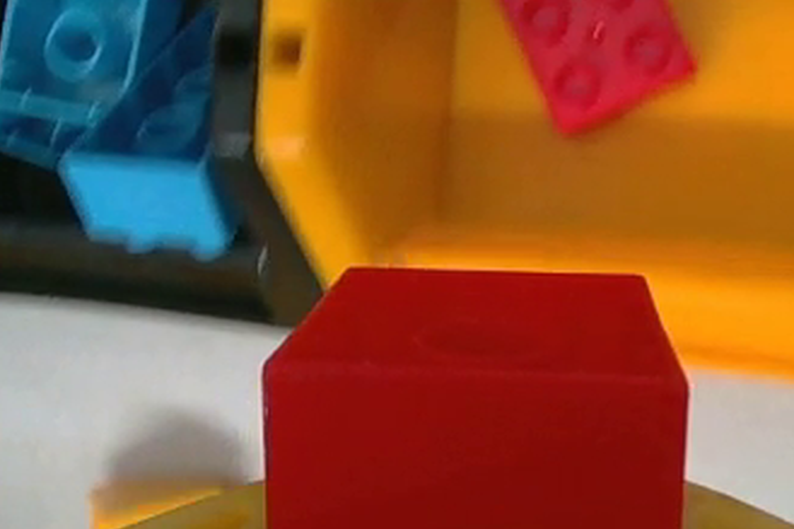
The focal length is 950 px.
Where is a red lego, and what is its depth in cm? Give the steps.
Pixel: (474, 431)
Edges: (269, 522), (679, 522)
Apparent size = 679 - 269 = 410 px
Real size ≈ 2.8 cm
Depth = focal length · real size / apparent size = 950 · 2.8 / 410 = 6.5 cm
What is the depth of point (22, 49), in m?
0.209
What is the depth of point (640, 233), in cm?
21.4
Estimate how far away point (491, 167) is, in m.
0.223
